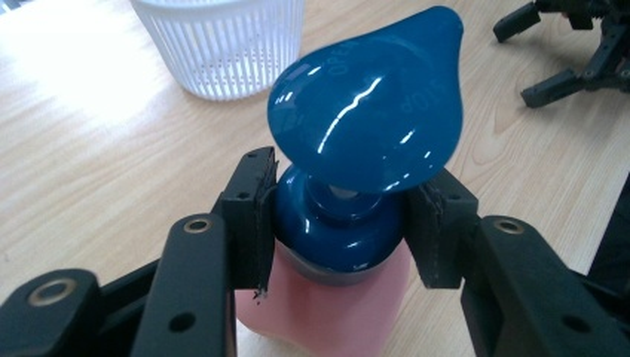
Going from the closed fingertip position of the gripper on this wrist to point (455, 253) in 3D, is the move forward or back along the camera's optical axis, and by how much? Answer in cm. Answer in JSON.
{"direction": "back", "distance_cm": 3.4}

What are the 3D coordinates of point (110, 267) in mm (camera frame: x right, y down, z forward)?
(-138, 61, 218)

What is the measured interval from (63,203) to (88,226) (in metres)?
0.03

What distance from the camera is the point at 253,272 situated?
0.08m

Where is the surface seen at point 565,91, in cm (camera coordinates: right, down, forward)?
(21.2, -7.3, 26.9)

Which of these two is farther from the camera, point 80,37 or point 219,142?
point 80,37

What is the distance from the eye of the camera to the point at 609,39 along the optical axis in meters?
0.25

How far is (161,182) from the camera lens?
25.3 cm

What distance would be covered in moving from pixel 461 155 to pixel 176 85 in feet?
0.88

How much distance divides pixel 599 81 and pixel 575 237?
0.13m

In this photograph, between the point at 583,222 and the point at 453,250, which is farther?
the point at 583,222

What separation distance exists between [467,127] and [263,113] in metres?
0.18

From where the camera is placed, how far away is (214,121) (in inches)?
11.25

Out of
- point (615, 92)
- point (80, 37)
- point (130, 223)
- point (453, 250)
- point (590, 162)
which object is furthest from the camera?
point (80, 37)

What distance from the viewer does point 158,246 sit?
0.23 meters

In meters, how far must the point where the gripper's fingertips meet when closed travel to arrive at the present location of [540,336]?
0.07

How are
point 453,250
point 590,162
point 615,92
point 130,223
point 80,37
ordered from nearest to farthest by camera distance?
point 453,250
point 130,223
point 590,162
point 615,92
point 80,37

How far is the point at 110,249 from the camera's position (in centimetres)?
22.4

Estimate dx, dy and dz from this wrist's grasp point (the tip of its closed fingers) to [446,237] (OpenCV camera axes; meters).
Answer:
(0.021, 0.008, -0.036)

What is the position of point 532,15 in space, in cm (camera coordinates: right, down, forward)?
(21.8, -16.1, 31.7)

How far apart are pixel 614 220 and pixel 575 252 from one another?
73mm

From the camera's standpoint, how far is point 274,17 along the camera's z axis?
24.5 cm

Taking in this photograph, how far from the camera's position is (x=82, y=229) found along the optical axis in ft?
0.76

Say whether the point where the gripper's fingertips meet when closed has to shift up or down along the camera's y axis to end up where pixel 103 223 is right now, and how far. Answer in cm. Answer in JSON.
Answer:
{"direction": "down", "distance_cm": 2.7}

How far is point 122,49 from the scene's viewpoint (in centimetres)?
33.7

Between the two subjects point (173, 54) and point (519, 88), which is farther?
point (519, 88)

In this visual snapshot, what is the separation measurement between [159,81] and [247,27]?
12.7cm
